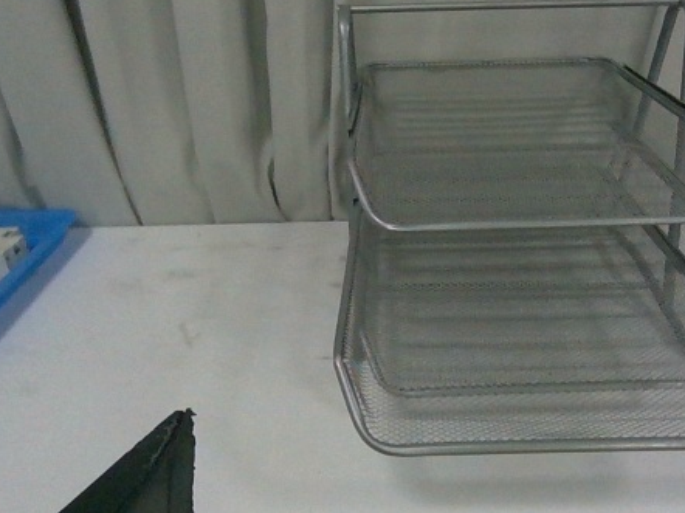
- Work out how far the spot at (82, 271) is from the camera's viewpoint. Round it.
- 68 centimetres.
- Work out how far the spot at (538, 444) is from the camera's viewpoint. Round it.
- 32 centimetres.
- Work out how far the spot at (79, 112) is from the camera's viewpoint. Round it.
- 69 centimetres.
- Work out how far the spot at (662, 316) is from the camera's viewpoint. Round it.
- 54 centimetres.
- Work out how far the spot at (196, 148) is from the camera's viewpoint. Round it.
- 70 centimetres.
- Work out how far the spot at (134, 127) is from the camera's viewpoint. Round it.
- 69 centimetres.
